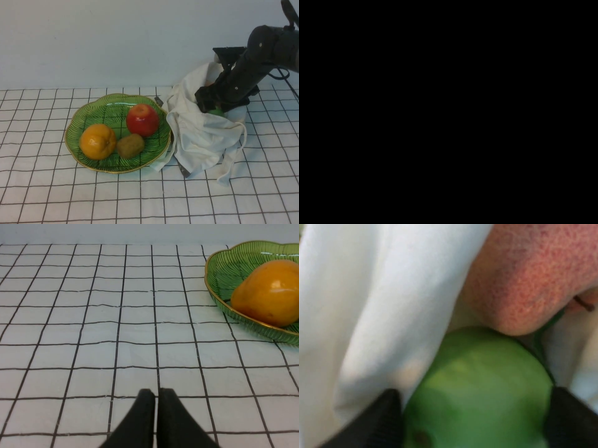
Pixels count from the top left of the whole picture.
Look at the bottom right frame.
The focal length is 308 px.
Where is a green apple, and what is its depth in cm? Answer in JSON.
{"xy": [477, 379], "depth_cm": 10.6}
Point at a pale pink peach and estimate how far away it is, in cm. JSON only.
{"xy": [546, 264], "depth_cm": 10.0}
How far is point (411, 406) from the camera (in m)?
0.108
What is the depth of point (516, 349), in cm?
12.0
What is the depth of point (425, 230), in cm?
7.6
